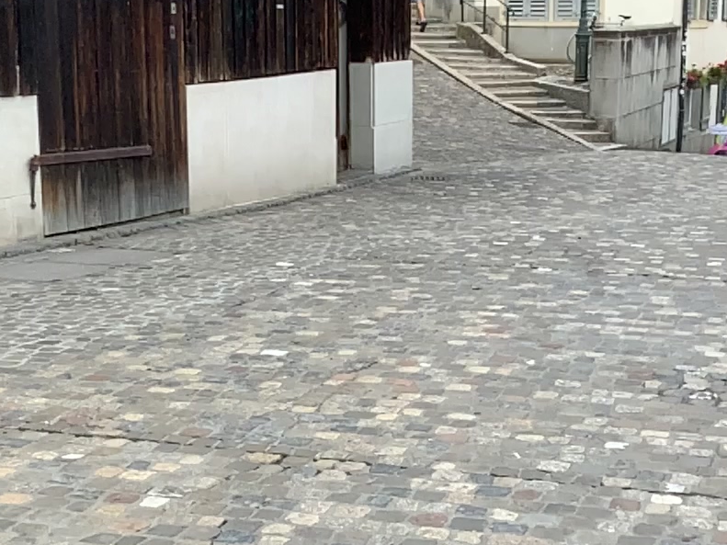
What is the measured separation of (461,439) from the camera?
15.1 feet

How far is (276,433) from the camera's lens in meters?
4.69

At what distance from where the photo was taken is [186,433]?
471 cm

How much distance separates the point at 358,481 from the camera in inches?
165

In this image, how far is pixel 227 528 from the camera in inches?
151
